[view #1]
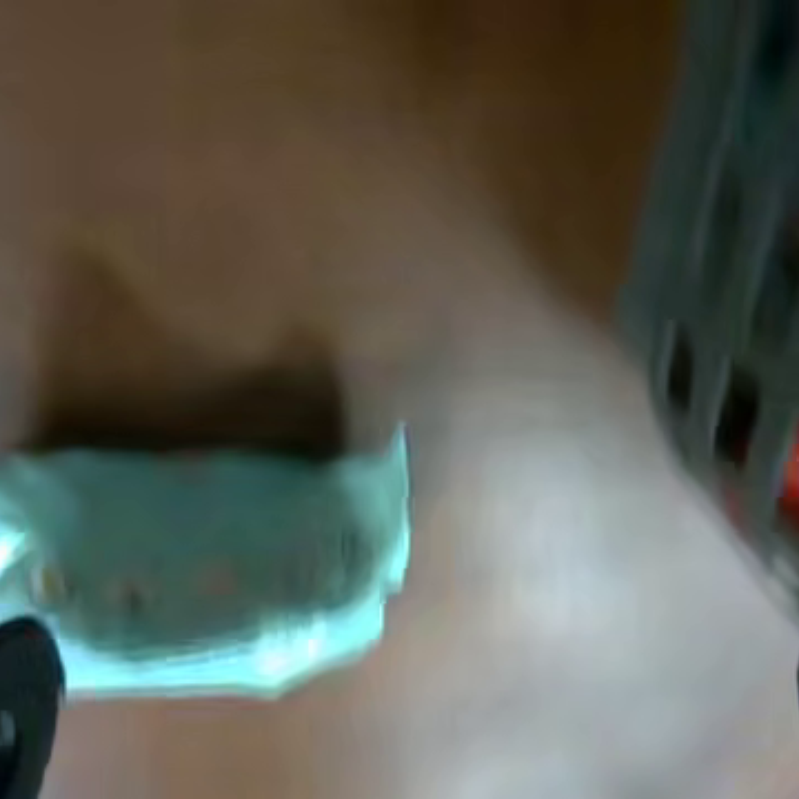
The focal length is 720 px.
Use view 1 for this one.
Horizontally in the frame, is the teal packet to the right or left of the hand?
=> left
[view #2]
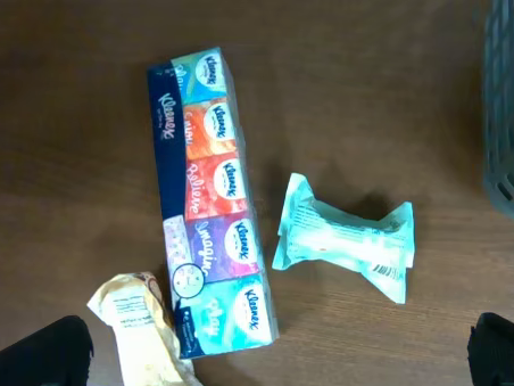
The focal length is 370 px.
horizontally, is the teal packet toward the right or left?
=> right
